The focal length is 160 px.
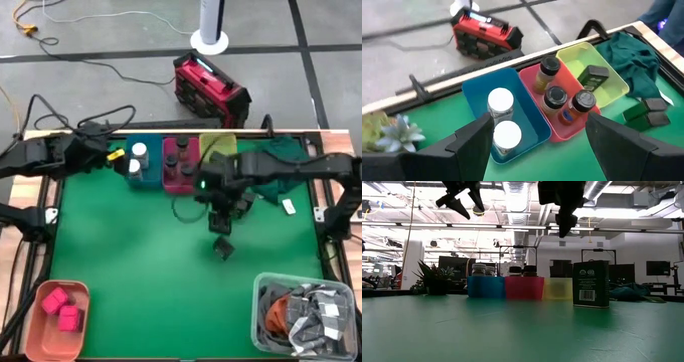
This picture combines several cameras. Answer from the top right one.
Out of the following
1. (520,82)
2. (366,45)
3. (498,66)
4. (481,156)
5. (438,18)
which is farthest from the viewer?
(438,18)

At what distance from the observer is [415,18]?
1.686m

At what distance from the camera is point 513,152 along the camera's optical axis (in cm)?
34.3

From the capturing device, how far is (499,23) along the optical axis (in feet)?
3.990

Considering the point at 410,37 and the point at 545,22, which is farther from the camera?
the point at 545,22

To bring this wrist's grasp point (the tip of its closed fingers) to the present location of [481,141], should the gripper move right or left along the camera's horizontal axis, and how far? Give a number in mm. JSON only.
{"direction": "left", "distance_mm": 32}

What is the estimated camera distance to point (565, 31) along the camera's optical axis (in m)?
2.027

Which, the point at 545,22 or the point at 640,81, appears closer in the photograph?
the point at 640,81

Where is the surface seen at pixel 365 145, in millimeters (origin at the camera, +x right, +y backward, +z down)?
(-233, -237, 78)

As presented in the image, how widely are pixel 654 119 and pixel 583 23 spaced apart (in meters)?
2.113

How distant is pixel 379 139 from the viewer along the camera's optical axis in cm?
24.5

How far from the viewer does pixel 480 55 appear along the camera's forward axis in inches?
56.79

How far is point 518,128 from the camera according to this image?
282 millimetres

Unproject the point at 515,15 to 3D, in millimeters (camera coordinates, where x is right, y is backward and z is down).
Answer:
(-110, -2015, -961)

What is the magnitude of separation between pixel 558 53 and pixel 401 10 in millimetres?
2026

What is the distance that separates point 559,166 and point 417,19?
2.004m

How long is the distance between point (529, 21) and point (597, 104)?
177.9 cm

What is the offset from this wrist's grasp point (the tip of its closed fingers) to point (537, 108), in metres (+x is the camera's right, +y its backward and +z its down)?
(0.019, -0.251, 0.018)

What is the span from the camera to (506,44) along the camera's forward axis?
47.78 inches

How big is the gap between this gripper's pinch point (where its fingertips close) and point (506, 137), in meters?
0.176

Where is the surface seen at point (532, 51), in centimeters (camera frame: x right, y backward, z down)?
(8.3, -174.0, -42.8)

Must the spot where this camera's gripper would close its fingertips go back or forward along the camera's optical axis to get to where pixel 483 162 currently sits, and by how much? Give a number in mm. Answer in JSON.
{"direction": "back", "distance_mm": 26}

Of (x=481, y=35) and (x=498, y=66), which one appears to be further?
(x=481, y=35)

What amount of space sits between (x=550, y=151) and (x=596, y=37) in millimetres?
455

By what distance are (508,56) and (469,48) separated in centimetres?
68.9

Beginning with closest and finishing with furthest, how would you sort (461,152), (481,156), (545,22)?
(461,152), (481,156), (545,22)

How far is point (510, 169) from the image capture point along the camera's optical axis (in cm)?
34.5
